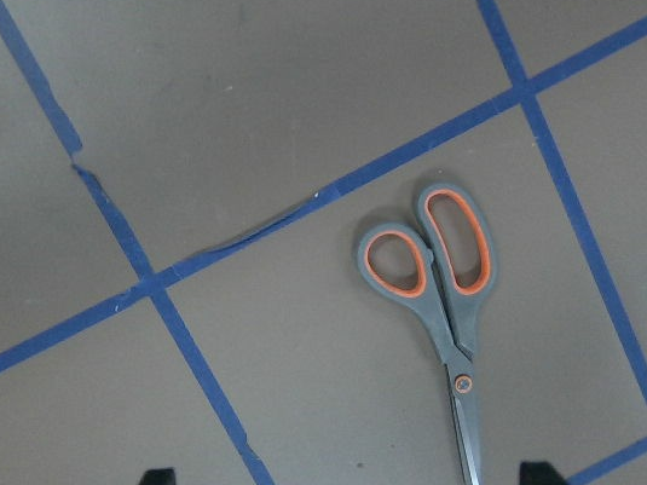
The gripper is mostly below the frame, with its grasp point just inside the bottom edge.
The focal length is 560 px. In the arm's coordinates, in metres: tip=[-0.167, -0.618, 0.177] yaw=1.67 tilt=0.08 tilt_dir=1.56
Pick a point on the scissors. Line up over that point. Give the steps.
Scissors: at (446, 305)
Where the gripper would land: (301, 341)
Error right in the image ≈ 0.086 m
Error up in the image ≈ 0.021 m
Image right, in the arm's axes = (cos(yaw), sin(yaw)) = (cos(1.67), sin(1.67)) = (-0.099, 0.995)
Image up, in the arm's axes = (-sin(yaw), cos(yaw)) = (-0.995, -0.099)
Move = error right * image right + error up * image up = 0.086 * (-0.099, 0.995) + 0.021 * (-0.995, -0.099) = (-0.029, 0.083) m
Target = tip + move = (-0.167, -0.618) + (-0.029, 0.083) = (-0.196, -0.535) m
Distance to move = sqrt((-0.029)^2 + 0.083^2) = 0.088 m
Lined up to begin with (within 0.02 m)? 0.088 >= 0.02, so no
